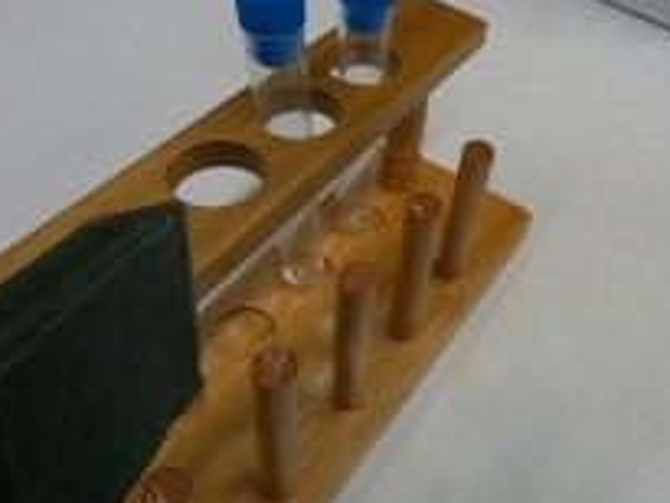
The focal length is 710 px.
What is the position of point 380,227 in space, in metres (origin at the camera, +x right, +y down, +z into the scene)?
(0.017, -0.009, 0.257)

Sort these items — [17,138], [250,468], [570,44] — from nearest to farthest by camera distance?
[250,468]
[17,138]
[570,44]

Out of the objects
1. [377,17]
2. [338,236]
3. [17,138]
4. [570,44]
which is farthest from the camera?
[570,44]

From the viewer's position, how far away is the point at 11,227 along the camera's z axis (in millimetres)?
277

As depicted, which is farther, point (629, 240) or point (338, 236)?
point (629, 240)

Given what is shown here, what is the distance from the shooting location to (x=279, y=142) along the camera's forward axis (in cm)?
18.2

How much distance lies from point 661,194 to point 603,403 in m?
0.114

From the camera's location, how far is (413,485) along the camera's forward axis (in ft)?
0.698

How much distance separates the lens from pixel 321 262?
245 millimetres

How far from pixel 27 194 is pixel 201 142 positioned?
5.29 inches

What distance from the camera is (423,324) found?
0.229 meters

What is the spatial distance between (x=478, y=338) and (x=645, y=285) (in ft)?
0.238

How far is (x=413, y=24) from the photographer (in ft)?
0.719

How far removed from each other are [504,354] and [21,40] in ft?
0.866

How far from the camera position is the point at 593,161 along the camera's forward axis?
1.003 feet

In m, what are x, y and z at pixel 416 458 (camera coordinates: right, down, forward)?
(0.026, 0.063, 0.218)

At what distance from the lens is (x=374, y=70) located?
0.639 ft

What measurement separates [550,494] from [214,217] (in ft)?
0.424

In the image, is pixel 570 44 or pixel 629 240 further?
pixel 570 44

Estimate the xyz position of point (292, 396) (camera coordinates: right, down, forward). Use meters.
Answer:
(-0.008, 0.031, 0.158)

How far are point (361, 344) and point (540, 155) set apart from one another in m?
0.162

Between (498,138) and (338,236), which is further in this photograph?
(498,138)

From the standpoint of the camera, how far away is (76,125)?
31.3cm
